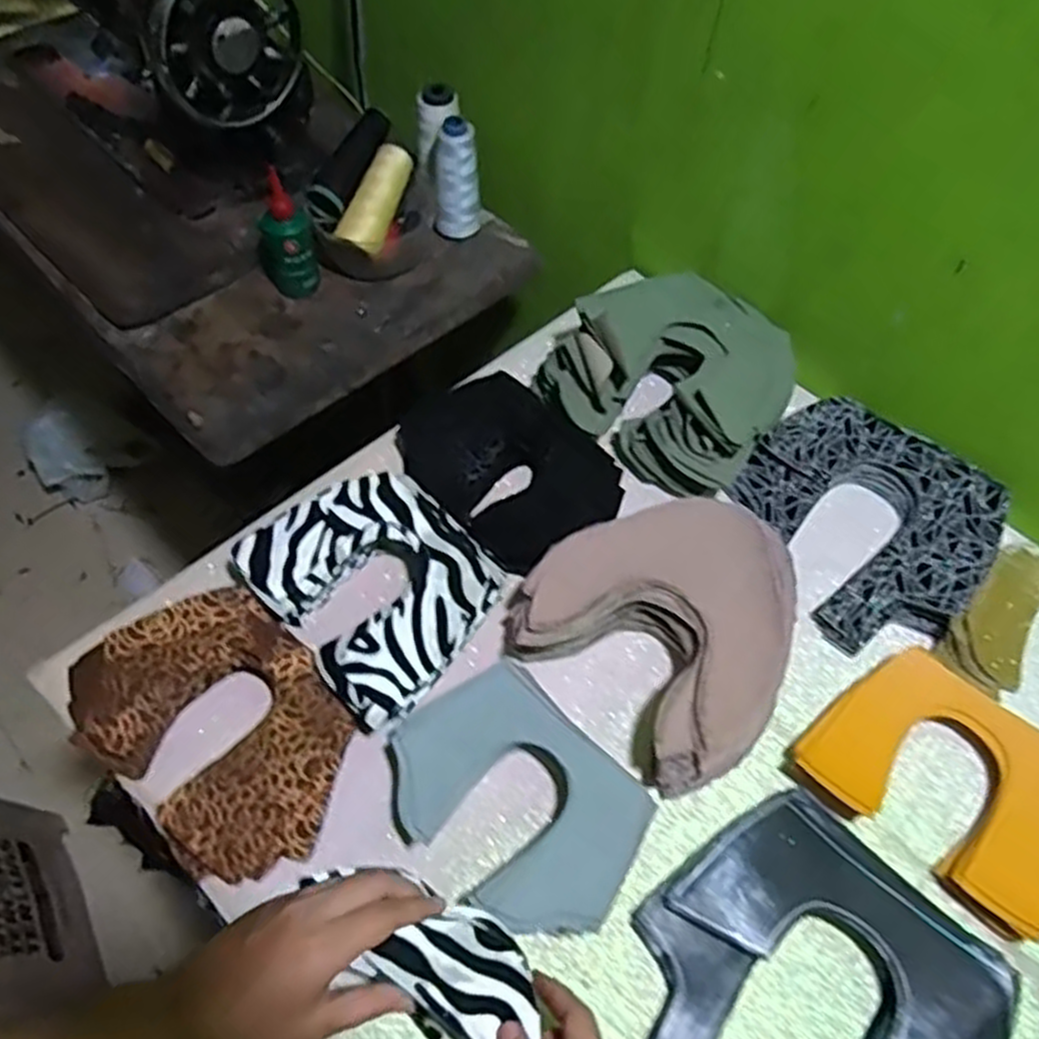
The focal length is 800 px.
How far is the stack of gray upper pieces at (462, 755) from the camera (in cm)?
49.7
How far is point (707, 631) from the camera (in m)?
0.526
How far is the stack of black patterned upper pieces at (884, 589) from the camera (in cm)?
62.2
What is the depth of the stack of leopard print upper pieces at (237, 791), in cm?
51.7
